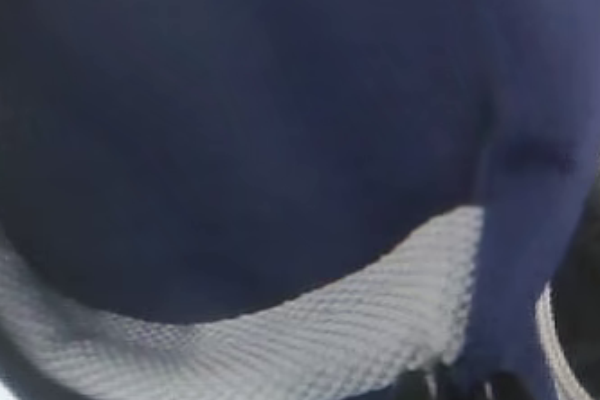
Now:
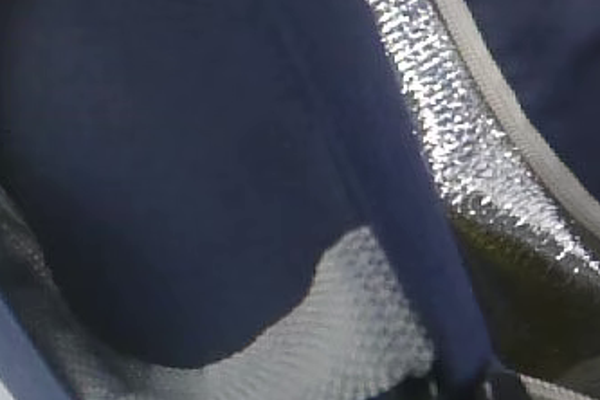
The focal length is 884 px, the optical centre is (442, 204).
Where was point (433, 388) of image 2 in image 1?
on the gripper
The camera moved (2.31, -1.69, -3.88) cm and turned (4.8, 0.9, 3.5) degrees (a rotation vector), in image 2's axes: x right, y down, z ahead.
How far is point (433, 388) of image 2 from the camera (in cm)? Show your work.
Same point in image 1: it moves with the camera, so can't triangulate
Depth ≈ 10.9 cm
